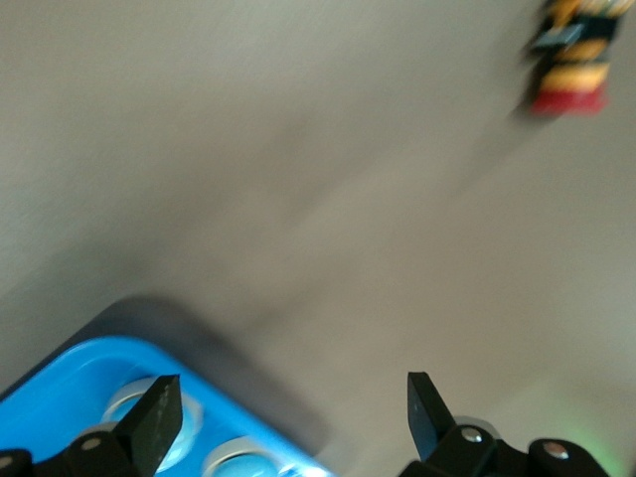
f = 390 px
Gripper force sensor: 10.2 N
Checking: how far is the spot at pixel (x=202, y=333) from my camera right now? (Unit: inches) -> 10.4
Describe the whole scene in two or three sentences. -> A blurry view from above shows a plain beige-grey surface with soft shadows. A bright blue tray-like object holding round items with pale rims is at the bottom left, and a small striped object in orange, yellow, black and red is at the top right. Two black gripper fingers reach in from the bottom edge, and there is a faint green glow at the bottom right.
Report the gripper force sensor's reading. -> The gripper force sensor reads 10.2 N.
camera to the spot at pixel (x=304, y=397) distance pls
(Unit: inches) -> 12.1
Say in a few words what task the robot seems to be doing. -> Possibly picking up or sorting objects
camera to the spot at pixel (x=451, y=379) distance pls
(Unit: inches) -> 13.2
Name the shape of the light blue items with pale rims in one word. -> Round
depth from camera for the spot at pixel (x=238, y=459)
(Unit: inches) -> 11.6
